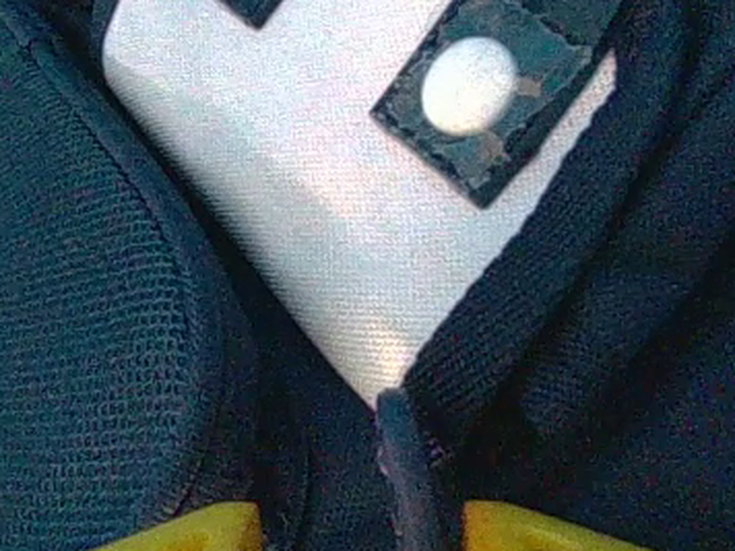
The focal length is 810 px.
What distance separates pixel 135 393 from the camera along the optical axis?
11.1 cm

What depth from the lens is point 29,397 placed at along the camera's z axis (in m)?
0.13

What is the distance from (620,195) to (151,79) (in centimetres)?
9.1

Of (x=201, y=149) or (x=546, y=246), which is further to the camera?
(x=201, y=149)

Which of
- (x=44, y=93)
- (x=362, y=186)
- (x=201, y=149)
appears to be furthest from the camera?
(x=44, y=93)

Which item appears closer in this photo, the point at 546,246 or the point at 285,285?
the point at 546,246

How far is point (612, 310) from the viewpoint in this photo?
3.57 inches

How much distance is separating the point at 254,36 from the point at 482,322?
0.06 meters

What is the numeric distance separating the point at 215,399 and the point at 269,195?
0.03 meters

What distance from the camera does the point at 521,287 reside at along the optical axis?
92 millimetres

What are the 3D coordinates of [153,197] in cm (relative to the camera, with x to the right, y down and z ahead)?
(-3.3, -1.2, 12.3)

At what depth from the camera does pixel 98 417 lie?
116 millimetres

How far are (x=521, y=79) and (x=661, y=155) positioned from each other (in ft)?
0.06

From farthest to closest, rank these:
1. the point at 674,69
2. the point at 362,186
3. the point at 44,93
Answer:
the point at 44,93 → the point at 362,186 → the point at 674,69

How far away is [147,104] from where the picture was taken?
144mm

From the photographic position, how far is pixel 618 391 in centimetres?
9.5

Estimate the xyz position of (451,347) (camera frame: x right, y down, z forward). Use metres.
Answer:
(0.010, 0.008, 0.096)

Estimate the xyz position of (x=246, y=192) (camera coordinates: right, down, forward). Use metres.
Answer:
(-0.019, -0.013, 0.123)

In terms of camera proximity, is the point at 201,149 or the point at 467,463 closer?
the point at 467,463

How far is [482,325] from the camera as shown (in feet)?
0.31

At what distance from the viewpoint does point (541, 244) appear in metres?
0.09

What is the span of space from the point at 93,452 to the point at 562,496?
0.07 metres

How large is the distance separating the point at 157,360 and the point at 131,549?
0.114 ft
